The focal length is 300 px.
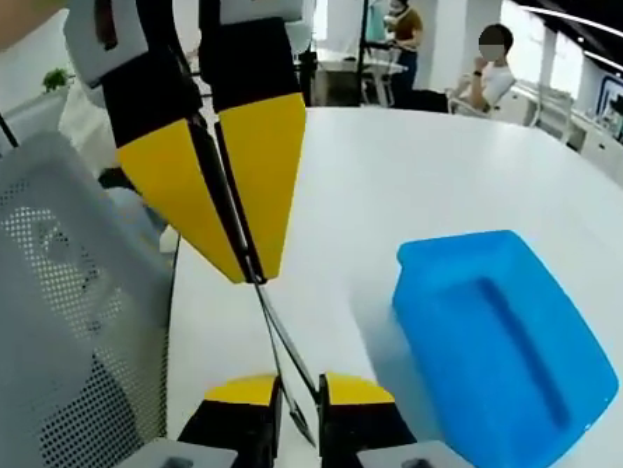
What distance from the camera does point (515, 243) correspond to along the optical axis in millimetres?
202

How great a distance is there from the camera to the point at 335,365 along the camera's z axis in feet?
0.580

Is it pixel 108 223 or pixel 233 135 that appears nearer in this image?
pixel 233 135

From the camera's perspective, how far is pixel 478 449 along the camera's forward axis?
10.3cm

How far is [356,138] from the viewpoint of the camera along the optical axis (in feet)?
1.611

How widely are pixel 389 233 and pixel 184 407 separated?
0.234m

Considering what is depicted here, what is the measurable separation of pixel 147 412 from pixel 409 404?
0.163 metres

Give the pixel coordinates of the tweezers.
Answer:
[293, 352]

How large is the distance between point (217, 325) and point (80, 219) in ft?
0.412

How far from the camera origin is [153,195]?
0.207 ft

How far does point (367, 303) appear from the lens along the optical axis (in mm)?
218

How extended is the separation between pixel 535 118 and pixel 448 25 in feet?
5.594

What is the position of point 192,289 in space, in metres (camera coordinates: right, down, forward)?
(-0.093, 0.044, 0.217)

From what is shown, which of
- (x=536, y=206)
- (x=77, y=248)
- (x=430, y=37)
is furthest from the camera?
(x=430, y=37)

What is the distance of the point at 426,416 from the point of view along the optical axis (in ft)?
0.483

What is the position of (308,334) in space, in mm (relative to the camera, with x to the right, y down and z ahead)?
(-2, 69, 195)

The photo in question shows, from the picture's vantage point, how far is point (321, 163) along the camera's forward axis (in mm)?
403

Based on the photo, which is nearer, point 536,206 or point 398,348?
point 398,348
